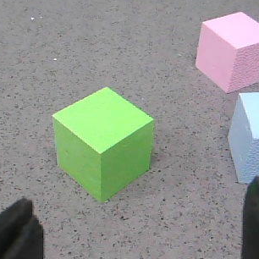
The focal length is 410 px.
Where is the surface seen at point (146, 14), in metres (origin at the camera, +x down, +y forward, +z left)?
(-0.167, 0.610, -0.026)

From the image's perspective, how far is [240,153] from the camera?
37.6cm

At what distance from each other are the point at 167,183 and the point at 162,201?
0.072ft

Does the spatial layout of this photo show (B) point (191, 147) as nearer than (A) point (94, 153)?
No

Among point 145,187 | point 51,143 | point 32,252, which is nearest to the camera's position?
point 32,252

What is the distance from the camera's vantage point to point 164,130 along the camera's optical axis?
427mm

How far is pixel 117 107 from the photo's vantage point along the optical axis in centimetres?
35.5

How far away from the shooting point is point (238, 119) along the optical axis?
1.259 ft

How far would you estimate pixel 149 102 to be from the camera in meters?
0.460

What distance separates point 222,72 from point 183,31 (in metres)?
0.131

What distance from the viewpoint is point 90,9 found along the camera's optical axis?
613 millimetres

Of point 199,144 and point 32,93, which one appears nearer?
point 199,144

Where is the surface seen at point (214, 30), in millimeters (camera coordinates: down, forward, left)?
(-111, 463, -95)

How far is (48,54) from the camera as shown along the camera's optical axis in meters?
0.523

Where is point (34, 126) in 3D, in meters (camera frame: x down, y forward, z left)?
(-0.003, 0.426, 0.096)

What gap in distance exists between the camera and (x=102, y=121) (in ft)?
1.119

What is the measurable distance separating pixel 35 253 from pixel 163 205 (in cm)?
25.9

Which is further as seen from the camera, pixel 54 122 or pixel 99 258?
pixel 54 122

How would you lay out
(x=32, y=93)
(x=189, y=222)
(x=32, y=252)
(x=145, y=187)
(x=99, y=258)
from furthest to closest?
(x=32, y=93) → (x=145, y=187) → (x=189, y=222) → (x=99, y=258) → (x=32, y=252)

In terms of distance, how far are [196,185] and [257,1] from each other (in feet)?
1.335

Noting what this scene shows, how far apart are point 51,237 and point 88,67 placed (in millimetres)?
238

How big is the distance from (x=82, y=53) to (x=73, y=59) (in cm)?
1.7

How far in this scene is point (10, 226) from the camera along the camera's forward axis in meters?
0.094
